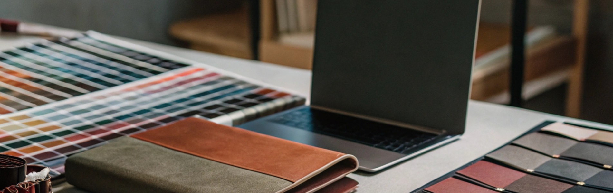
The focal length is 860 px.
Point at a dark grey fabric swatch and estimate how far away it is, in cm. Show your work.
Pixel: (519, 157)
Edge pixels: (487, 154), (552, 158)
Size in the image = √((552 − 487)² + (158 − 154)²) = 65 px
Actual size ≈ 7.7 cm
Depth = focal length × actual size ÷ size in the image = 860 × 7.7 ÷ 65 = 101.9 cm
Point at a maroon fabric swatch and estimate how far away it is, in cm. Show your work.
Pixel: (492, 174)
Edge pixels: (458, 171), (526, 174)
Size in the image = √((526 − 458)² + (174 − 171)²) = 68 px
Actual size ≈ 7.7 cm
Depth = focal length × actual size ÷ size in the image = 860 × 7.7 ÷ 68 = 97.4 cm
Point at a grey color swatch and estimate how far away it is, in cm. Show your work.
Pixel: (569, 170)
Edge pixels: (534, 169), (601, 171)
Size in the image = √((601 − 534)² + (171 − 169)²) = 67 px
Actual size ≈ 7.6 cm
Depth = focal length × actual size ÷ size in the image = 860 × 7.6 ÷ 67 = 97.6 cm
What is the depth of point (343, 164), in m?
0.954
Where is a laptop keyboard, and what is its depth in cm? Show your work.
Pixel: (355, 130)
Edge pixels: (270, 119), (434, 138)
Size in the image = √((434 − 270)² + (138 − 119)²) = 165 px
Actual size ≈ 22.0 cm
Depth = focal length × actual size ÷ size in the image = 860 × 22.0 ÷ 165 = 114.7 cm
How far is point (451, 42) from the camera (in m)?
1.118
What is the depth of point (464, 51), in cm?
110.5
